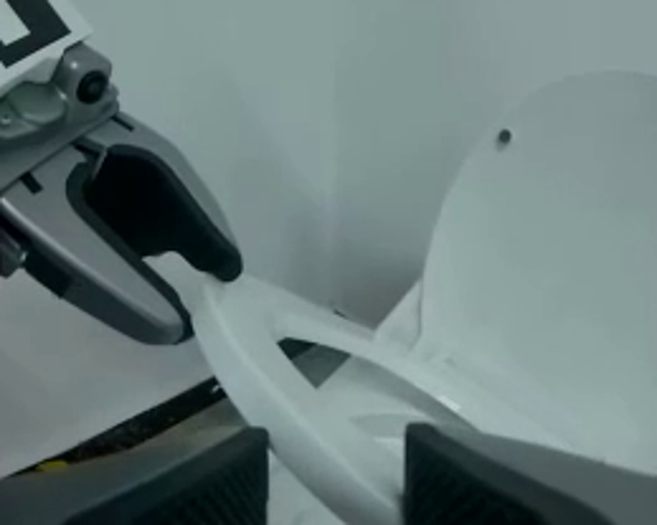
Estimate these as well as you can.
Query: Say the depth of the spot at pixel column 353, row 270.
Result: 1116 millimeters.
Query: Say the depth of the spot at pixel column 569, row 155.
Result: 360 millimeters.
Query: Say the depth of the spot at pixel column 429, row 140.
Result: 796 millimeters.
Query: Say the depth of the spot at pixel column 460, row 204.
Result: 467 millimeters.
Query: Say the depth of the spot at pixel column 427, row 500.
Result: 96 millimeters.
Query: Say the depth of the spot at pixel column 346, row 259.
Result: 1124 millimeters.
